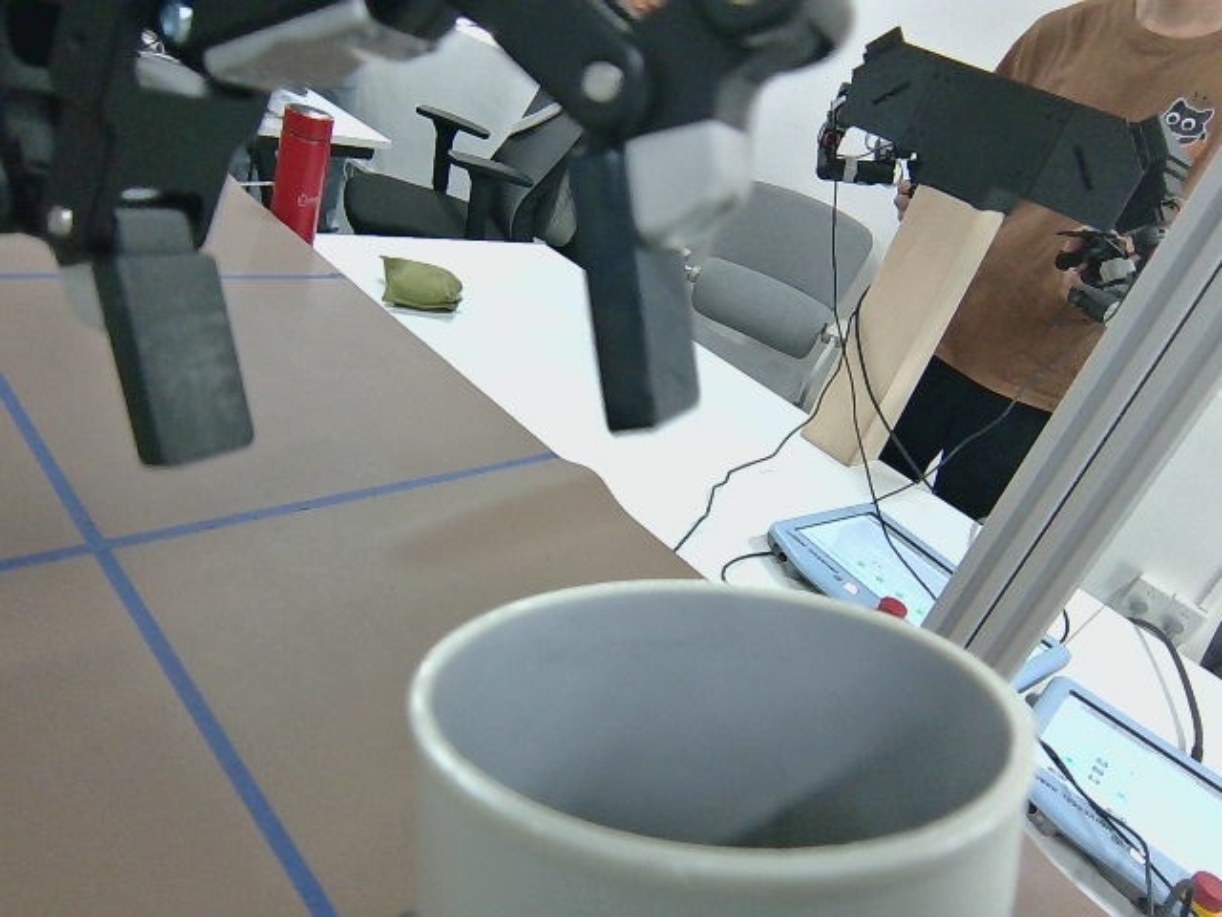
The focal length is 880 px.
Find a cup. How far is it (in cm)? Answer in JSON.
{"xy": [642, 749], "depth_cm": 17.2}
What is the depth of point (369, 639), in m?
0.56
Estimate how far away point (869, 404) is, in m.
1.27
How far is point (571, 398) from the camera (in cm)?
121.9
